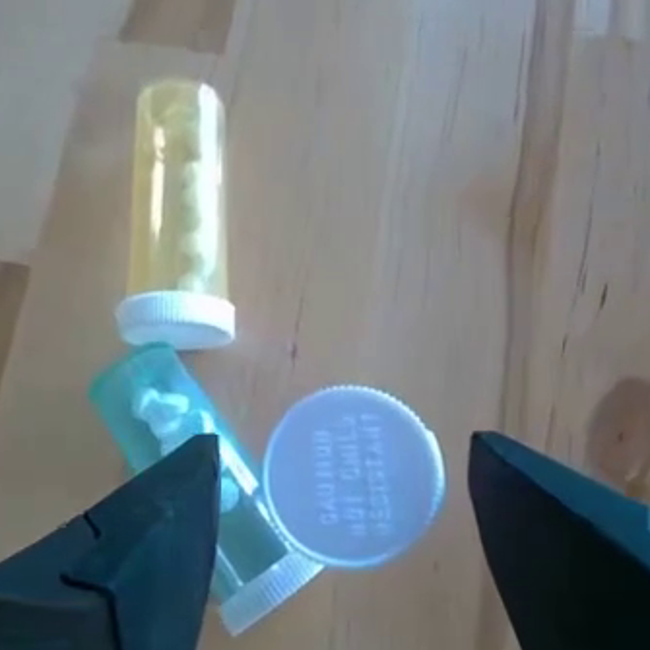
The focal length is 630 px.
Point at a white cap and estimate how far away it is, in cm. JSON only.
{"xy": [187, 319], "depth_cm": 14.1}
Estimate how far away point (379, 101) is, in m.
0.170
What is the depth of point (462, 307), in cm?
15.7
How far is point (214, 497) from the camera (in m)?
0.096
